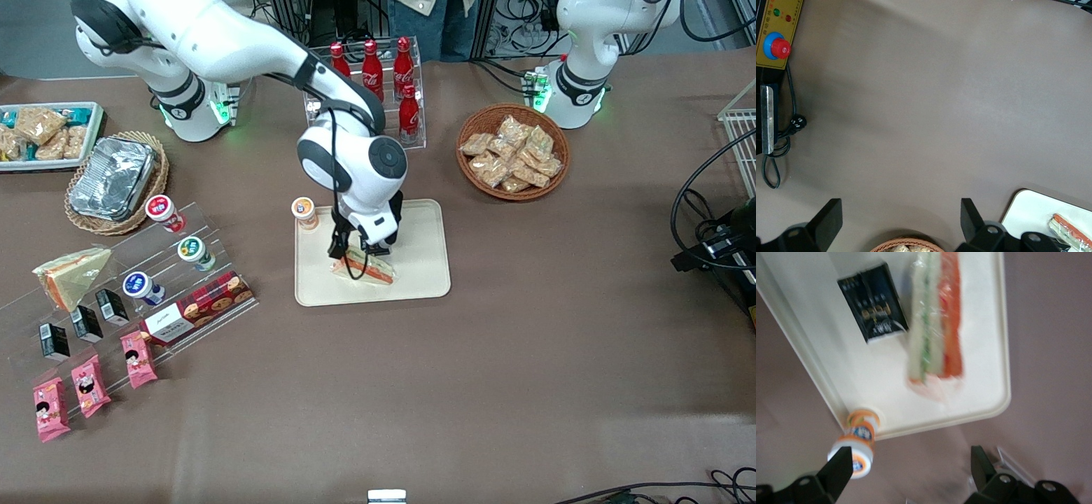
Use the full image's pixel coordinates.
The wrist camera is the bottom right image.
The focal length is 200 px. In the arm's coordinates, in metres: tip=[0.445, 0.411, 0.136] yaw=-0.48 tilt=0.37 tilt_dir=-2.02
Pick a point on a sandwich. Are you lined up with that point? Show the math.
Sandwich: pixel (934, 321)
Where the gripper would land: (917, 365)
Offset right in the picture ≈ 0.021 m
Offset up in the picture ≈ 0.074 m
Picture right, in the arm's axes = (cos(yaw), sin(yaw)) = (cos(-0.48), sin(-0.48)) = (0.887, -0.462)
Picture up, in the arm's axes = (-sin(yaw), cos(yaw)) = (0.462, 0.887)
Move = offset right × picture right + offset up × picture up = 0.021 × (0.887, -0.462) + 0.074 × (0.462, 0.887) = (0.053, 0.056) m
Goal = tip + move = (0.445, 0.411) + (0.053, 0.056) = (0.498, 0.467) m
Length of the move = √(0.053² + 0.056²) = 0.077 m
Lined up (within 0.02 m)? 0.077 ≥ 0.02, so no
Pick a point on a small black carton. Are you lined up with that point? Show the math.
Small black carton: pixel (872, 302)
Where the gripper would land: (917, 365)
Offset right in the picture ≈ -0.044 m
Offset up in the picture ≈ 0.090 m
Picture right, in the arm's axes = (cos(yaw), sin(yaw)) = (cos(-0.48), sin(-0.48)) = (0.887, -0.462)
Picture up, in the arm's axes = (-sin(yaw), cos(yaw)) = (0.462, 0.887)
Move = offset right × picture right + offset up × picture up = -0.044 × (0.887, -0.462) + 0.090 × (0.462, 0.887) = (0.003, 0.100) m
Goal = tip + move = (0.445, 0.411) + (0.003, 0.100) = (0.448, 0.511) m
Length of the move = √(0.003² + 0.100²) = 0.100 m
Lined up (within 0.02 m)? 0.100 ≥ 0.02, so no
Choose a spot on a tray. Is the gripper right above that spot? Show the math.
Tray: pixel (981, 390)
Where the gripper would land: (917, 365)
Offset right in the picture ≈ 0.095 m
Offset up in the picture ≈ -0.046 m
Picture right, in the arm's axes = (cos(yaw), sin(yaw)) = (cos(-0.48), sin(-0.48)) = (0.887, -0.462)
Picture up, in the arm's axes = (-sin(yaw), cos(yaw)) = (0.462, 0.887)
Move = offset right × picture right + offset up × picture up = 0.095 × (0.887, -0.462) + (-0.046) × (0.462, 0.887) = (0.063, -0.085) m
Goal = tip + move = (0.445, 0.411) + (0.063, -0.085) = (0.508, 0.326) m
Length of the move = √(0.063² + (-0.085)²) = 0.106 m
Lined up (within 0.02 m)? 0.106 ≥ 0.02, so no
